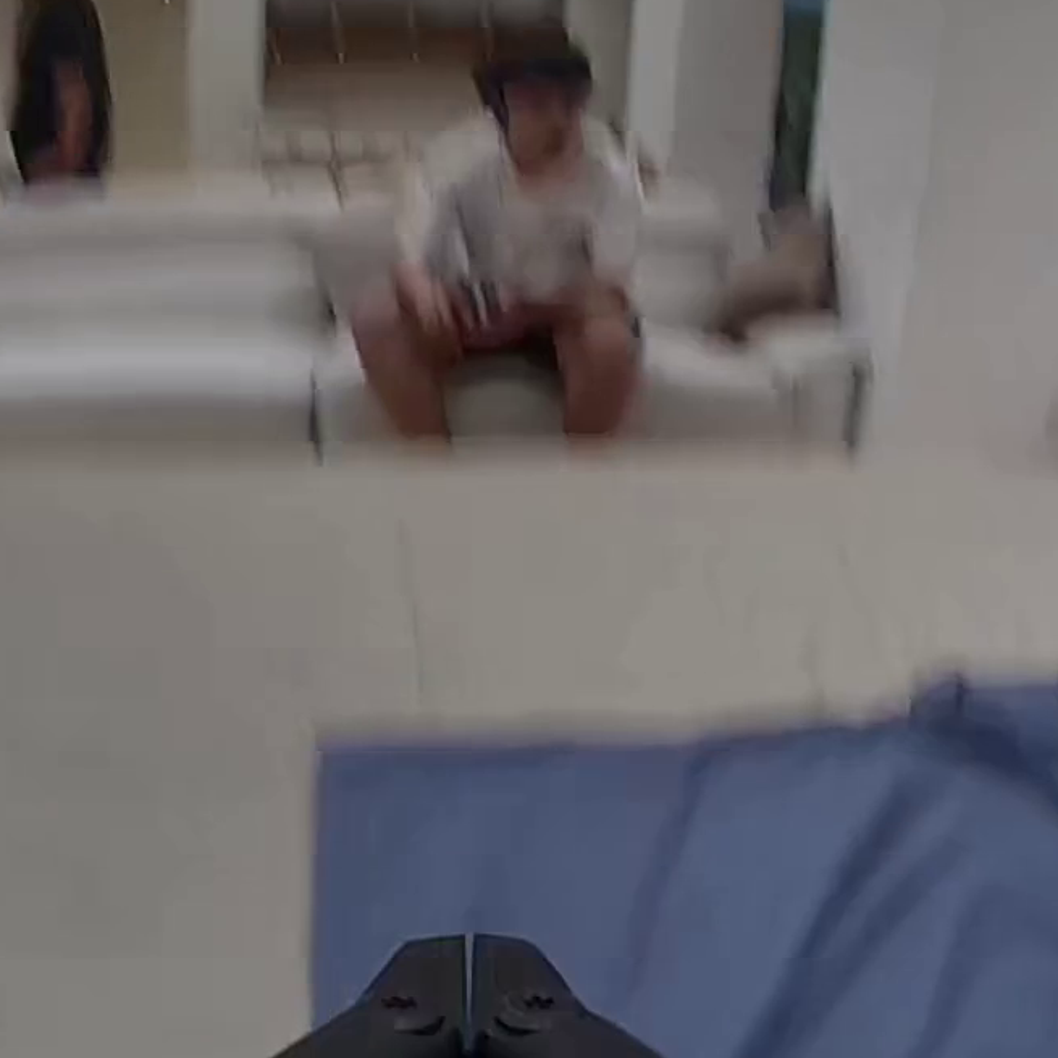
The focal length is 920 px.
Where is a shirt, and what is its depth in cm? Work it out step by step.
Position in the image: (498, 230)
Edge pixels: (417, 226), (640, 214)
Size in the image = √((640 - 417)² + (226 - 214)²) = 223 px
Physical size ≈ 48.9 cm
Depth = focal length · physical size / size in the image = 920 · 48.9 / 223 = 201.7 cm
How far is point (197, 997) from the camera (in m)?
0.46
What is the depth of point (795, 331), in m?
2.22
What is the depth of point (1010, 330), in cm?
200.3
